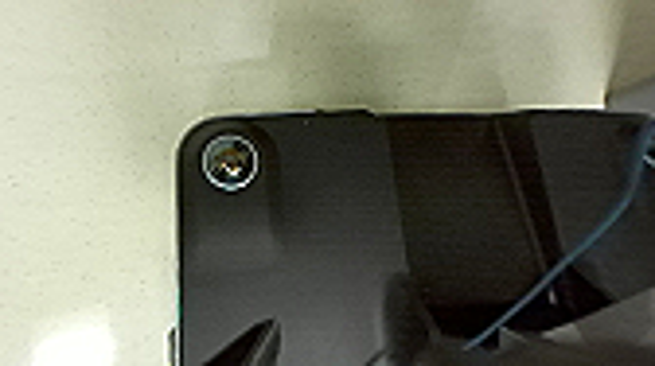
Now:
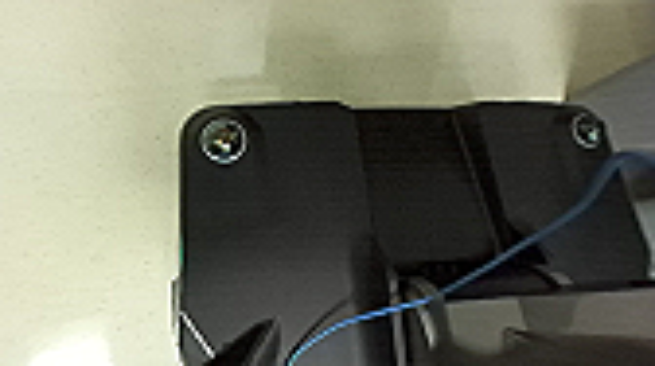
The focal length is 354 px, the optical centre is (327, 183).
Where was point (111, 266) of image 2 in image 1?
[103, 283]
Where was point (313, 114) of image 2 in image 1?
[337, 127]
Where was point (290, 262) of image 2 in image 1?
[310, 311]
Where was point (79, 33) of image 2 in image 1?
[62, 15]
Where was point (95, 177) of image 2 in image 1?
[83, 183]
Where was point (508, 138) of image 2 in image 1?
[565, 153]
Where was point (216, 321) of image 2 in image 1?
out of view
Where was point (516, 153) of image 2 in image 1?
[574, 172]
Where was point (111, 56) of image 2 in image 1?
[98, 43]
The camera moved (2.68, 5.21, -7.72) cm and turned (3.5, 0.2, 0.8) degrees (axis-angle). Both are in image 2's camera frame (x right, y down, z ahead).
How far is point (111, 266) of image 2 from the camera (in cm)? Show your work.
Same point in image 1: (103, 283)
Lens distortion: small
Corrected for the turn = (103, 283) rotated by (-3.5, -0.2, -0.8) degrees = (98, 310)
Shift in y = 310 - 266 = 44 px
Pixels from centre = 310 - 183 = 127 px
Depth = (focal length × move down - pixels from centre × move ahead) / shift = (354 × 5.21 - 127 × (-7.72)) / 44 = (1844.34 - (-980.44)) / 44 = 2824.78 / 44 = 64.2 cm
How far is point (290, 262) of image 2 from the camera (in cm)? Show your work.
Same point in image 1: (310, 311)
Lens distortion: small
Corrected for the turn = (310, 311) rotated by (-3.5, -0.2, -0.8) degrees = (310, 336)
Shift in y = 336 - 262 = 74 px
Pixels from centre = 336 - 183 = 153 px
Depth = (focal length × move down - pixels from centre × move ahead) / shift = (354 × 5.21 - 153 × (-7.72)) / 74 = (1844.34 - (-1181.16)) / 74 = 3025.5 / 74 = 40.9 cm
